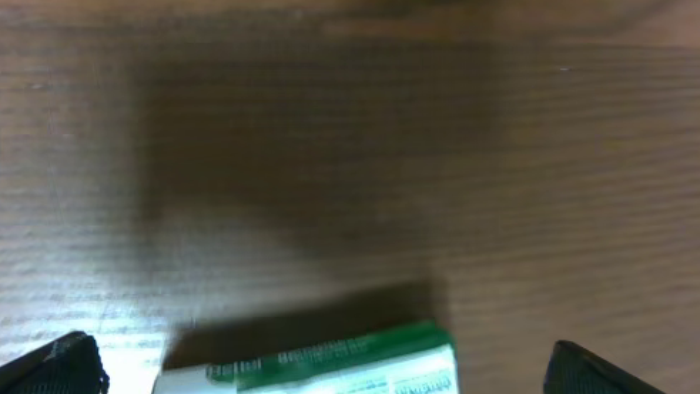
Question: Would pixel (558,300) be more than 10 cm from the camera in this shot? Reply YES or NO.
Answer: YES.

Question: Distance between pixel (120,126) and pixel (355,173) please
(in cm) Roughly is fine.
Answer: The 3D distance between pixel (120,126) and pixel (355,173) comes to 7 cm.

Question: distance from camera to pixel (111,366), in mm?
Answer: Along the camera's viewing axis, pixel (111,366) is 132 mm out.

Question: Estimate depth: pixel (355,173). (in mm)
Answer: From where the picture was taken, pixel (355,173) is about 145 mm away.

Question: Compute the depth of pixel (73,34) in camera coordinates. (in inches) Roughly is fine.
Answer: Along the camera's viewing axis, pixel (73,34) is 5 in out.

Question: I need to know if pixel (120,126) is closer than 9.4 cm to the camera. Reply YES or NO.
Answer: NO.

